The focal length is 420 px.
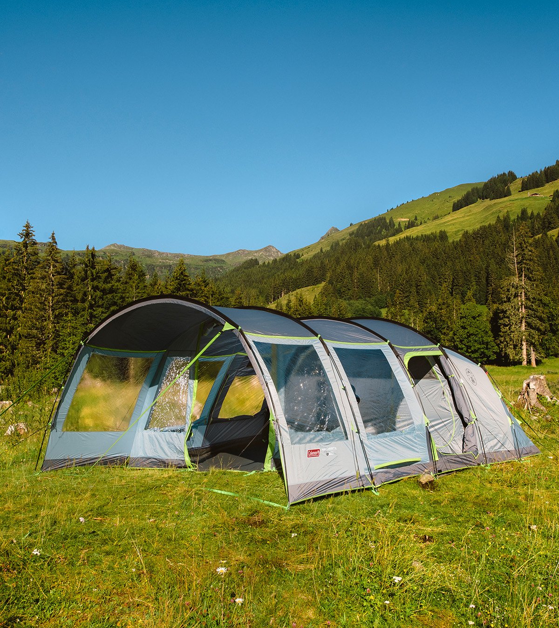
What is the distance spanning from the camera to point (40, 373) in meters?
19.5

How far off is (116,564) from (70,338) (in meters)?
28.7

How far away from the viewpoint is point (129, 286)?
168ft

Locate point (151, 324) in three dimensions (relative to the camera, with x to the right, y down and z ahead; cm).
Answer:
(-268, 22, 888)

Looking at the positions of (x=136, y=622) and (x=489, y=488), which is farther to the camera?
(x=489, y=488)

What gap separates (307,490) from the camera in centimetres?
626

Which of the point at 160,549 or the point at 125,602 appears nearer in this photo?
the point at 125,602

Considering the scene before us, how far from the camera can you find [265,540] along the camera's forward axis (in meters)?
5.05

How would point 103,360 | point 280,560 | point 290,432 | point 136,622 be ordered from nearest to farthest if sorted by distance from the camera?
1. point 136,622
2. point 280,560
3. point 290,432
4. point 103,360

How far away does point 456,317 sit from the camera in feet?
256

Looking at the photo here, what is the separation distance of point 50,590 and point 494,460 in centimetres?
786

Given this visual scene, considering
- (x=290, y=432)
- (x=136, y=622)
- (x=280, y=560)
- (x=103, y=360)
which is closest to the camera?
(x=136, y=622)

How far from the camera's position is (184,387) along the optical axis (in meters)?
9.15

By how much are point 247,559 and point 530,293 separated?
181 ft

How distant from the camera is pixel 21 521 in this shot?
17.8 ft

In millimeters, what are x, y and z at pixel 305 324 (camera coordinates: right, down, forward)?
(486, 188, 7980)

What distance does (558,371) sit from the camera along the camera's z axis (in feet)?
160

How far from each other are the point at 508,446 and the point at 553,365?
53663mm

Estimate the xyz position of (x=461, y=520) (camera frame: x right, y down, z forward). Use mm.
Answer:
(2454, 2774, 5711)

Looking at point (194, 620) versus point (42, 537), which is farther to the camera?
point (42, 537)

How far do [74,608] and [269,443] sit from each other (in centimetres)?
469

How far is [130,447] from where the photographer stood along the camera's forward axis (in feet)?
28.3

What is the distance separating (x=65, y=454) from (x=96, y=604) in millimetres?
5059
